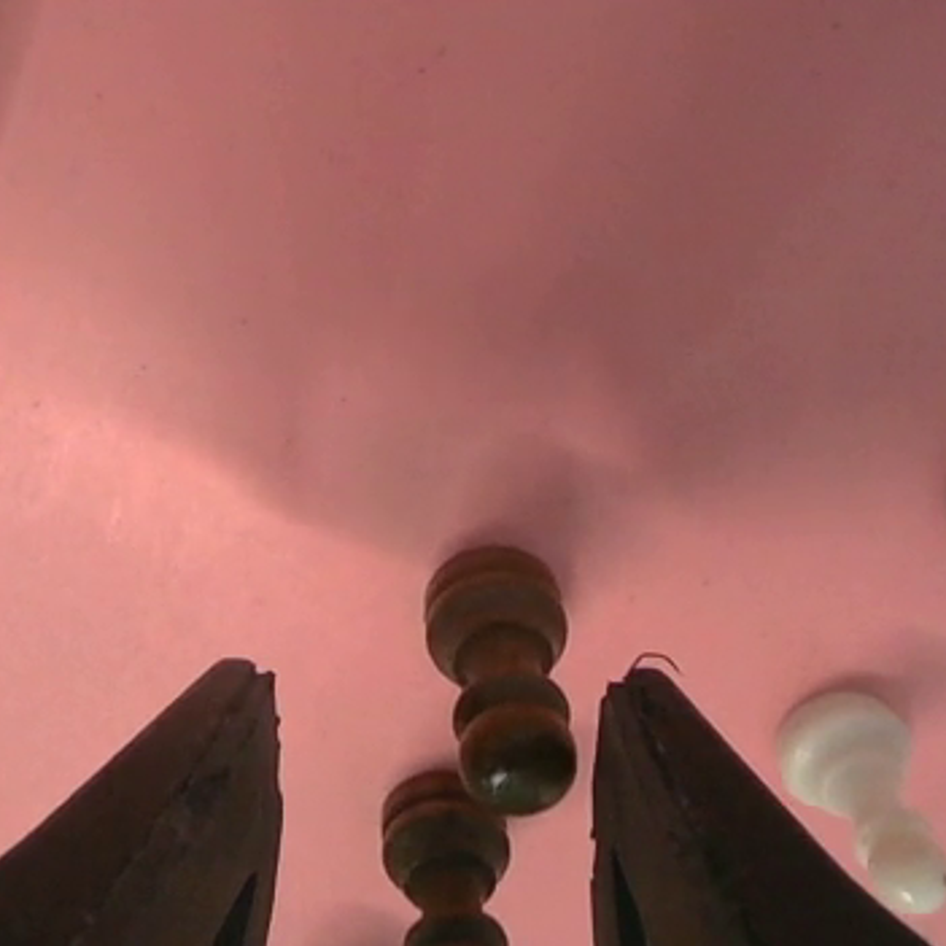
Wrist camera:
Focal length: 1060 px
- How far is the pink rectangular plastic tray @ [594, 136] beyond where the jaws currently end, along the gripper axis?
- approx. 0.027 metres
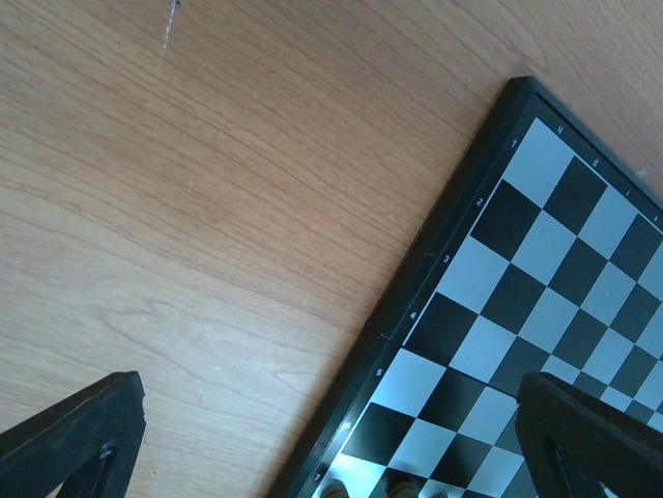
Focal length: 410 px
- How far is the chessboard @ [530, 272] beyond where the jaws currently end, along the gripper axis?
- approx. 0.120 metres
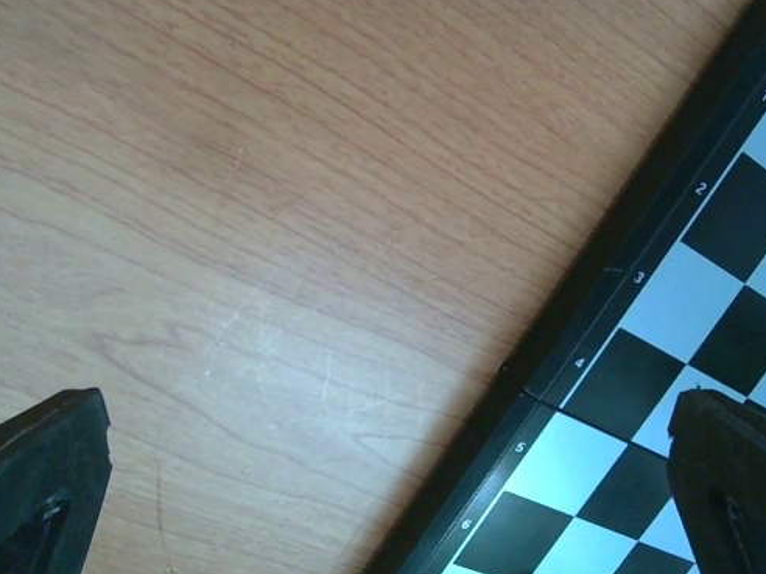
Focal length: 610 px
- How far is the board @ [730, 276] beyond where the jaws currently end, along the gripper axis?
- approx. 0.093 metres
